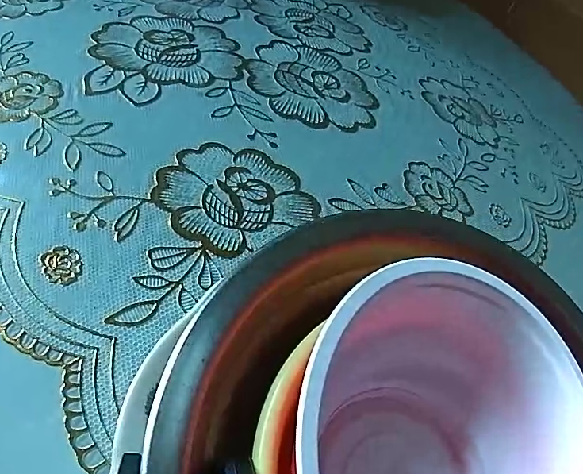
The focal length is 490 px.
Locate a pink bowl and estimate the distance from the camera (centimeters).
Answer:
(452, 445), 16.0 centimeters

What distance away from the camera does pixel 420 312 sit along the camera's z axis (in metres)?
0.15

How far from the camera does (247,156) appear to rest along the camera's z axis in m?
0.29

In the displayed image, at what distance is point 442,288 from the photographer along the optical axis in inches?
5.69

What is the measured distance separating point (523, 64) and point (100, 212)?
0.61 metres

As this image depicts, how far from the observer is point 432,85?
17.17 inches

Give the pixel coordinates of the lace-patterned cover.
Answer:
(238, 199)

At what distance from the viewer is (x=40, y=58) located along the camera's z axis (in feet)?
0.99

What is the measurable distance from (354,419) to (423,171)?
9.06 inches

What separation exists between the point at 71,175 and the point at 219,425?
0.19 metres

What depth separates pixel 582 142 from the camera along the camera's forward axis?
0.52m

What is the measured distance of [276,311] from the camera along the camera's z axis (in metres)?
0.13

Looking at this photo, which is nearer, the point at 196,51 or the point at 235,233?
the point at 235,233

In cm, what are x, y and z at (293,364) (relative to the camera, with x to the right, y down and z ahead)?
(0.1, 3.1, 11.8)

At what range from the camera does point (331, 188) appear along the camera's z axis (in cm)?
29.6

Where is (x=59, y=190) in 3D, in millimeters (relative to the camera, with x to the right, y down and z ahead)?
(-118, -28, 234)

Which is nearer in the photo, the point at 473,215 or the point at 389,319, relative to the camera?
the point at 389,319

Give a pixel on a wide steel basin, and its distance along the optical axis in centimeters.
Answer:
[190, 421], 10.2 centimeters

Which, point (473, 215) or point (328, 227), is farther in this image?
point (473, 215)

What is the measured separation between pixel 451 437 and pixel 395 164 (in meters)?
0.21
